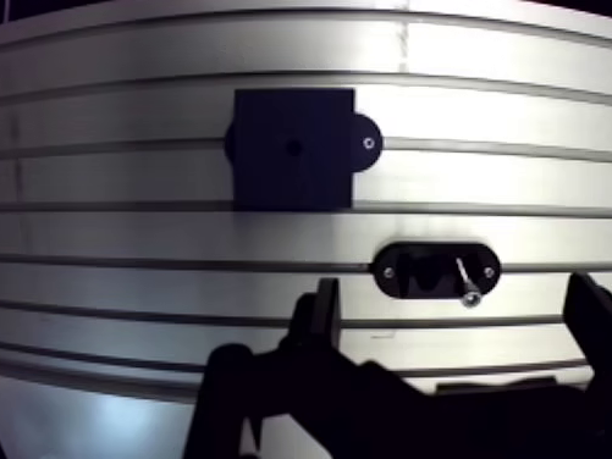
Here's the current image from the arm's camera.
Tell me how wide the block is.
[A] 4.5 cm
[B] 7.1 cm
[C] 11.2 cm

B

